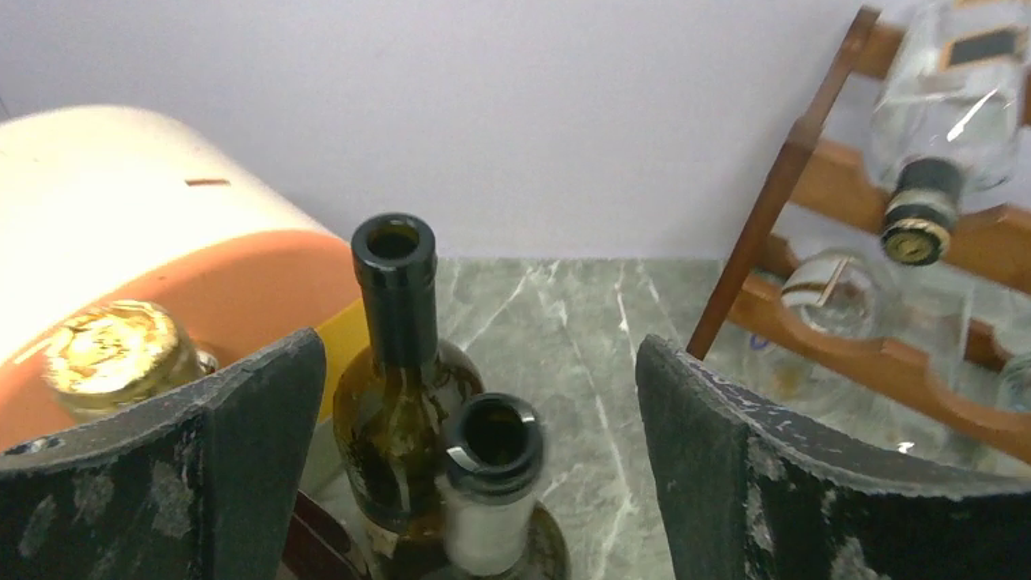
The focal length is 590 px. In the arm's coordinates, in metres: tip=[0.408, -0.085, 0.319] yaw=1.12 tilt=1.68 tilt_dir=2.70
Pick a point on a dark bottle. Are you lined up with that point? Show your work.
Dark bottle: at (506, 549)
Spot straight below the gripper: (475, 391)
Offset right in the image ≈ 0.013 m
Offset up in the image ≈ -0.024 m
Image right, in the arm's axes = (cos(yaw), sin(yaw)) = (cos(1.12), sin(1.12)) = (0.436, 0.900)
Image up, in the arm's axes = (-sin(yaw), cos(yaw)) = (-0.900, 0.436)
Move = offset right · image right + offset up · image up = 0.013 · (0.436, 0.900) + (-0.024) · (-0.900, 0.436) = (0.027, 0.001) m
New position = tip + move = (0.408, -0.085) + (0.027, 0.001) = (0.435, -0.084) m
Length of the move = √(0.027² + 0.001²) = 0.027 m
Lined up (within 0.02 m)? 0.027 ≥ 0.02, so no
